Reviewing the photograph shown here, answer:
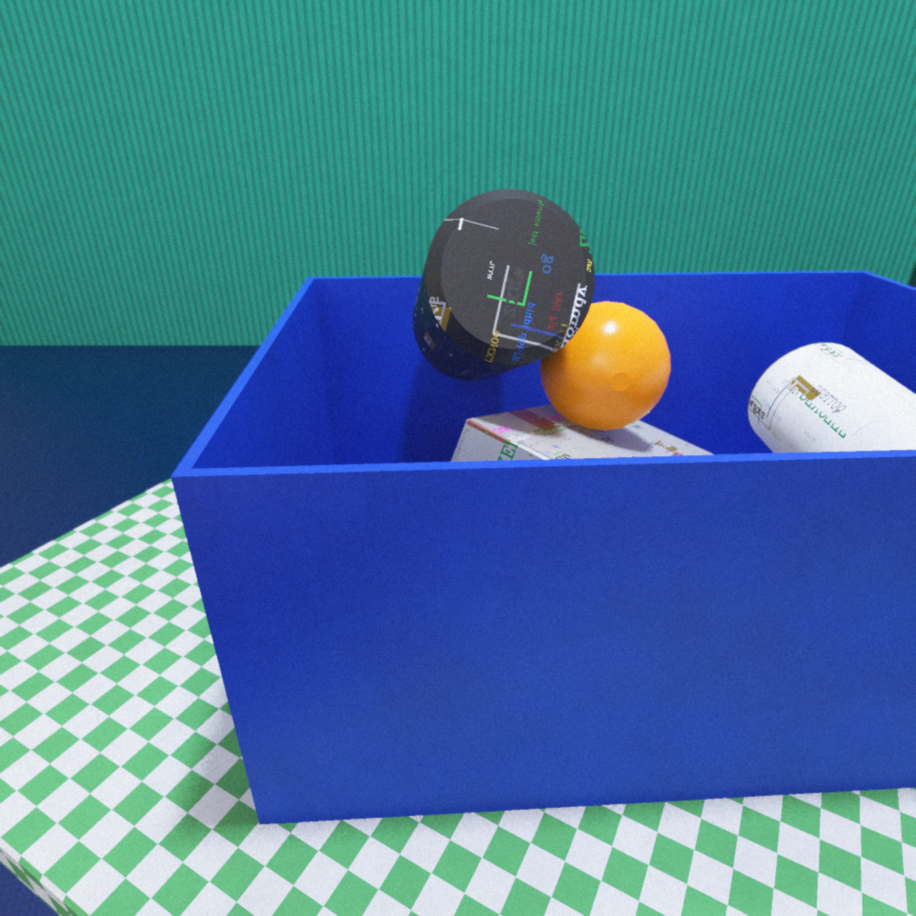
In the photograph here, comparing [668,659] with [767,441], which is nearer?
[668,659]

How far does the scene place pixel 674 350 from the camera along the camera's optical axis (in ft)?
1.451

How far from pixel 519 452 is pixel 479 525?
0.074 m

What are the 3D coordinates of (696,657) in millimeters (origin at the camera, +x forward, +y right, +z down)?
(228, 88, 73)

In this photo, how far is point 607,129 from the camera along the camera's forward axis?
277.8cm

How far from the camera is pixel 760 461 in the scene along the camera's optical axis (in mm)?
189

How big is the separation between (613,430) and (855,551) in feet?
0.527

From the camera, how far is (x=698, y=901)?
0.236m

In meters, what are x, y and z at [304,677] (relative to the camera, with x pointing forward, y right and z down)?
(0.222, -0.055, 0.078)

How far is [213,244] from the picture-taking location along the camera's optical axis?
3001 millimetres

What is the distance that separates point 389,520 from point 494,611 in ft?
0.168

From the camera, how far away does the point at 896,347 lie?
15.55 inches

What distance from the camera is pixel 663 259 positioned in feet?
10.012

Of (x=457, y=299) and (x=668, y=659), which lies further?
(x=457, y=299)

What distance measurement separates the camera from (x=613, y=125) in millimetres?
2771

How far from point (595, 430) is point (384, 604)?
0.581ft

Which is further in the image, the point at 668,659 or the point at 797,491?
the point at 668,659

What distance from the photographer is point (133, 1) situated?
254.2 centimetres

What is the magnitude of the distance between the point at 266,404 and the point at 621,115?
3008 millimetres

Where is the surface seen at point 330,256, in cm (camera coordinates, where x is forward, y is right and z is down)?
(303.2, -62.5, -98.9)

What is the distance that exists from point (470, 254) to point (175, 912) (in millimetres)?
278

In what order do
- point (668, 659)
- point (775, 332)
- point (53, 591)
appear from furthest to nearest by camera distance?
point (775, 332)
point (53, 591)
point (668, 659)

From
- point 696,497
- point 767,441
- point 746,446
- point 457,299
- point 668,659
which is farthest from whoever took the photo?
point 746,446
